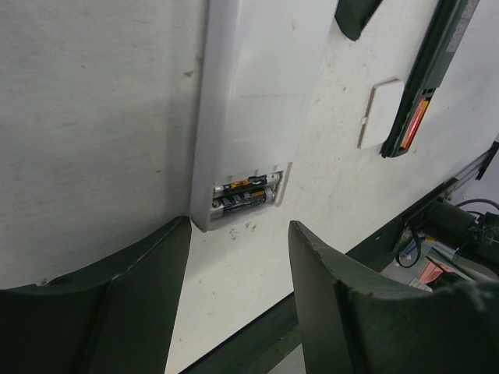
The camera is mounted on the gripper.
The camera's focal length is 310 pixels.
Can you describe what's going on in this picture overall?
Dark gripper fingers point toward a white handheld device on a pale tabletop, with two batteries showing in its open compartment. A darker device with an orange-coloured battery and a small white piece lie nearby. Past the table's edge there is a dim area with some cables.
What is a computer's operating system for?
It manages the computer's hardware and lets other programs run on it.
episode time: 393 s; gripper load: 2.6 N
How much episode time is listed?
393 s
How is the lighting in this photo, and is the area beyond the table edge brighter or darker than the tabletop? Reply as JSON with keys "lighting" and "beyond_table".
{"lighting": "dim", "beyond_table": "darker"}
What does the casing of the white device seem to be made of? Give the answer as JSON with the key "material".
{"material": "plastic"}
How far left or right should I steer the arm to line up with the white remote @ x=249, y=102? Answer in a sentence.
That's 0.5cm right.
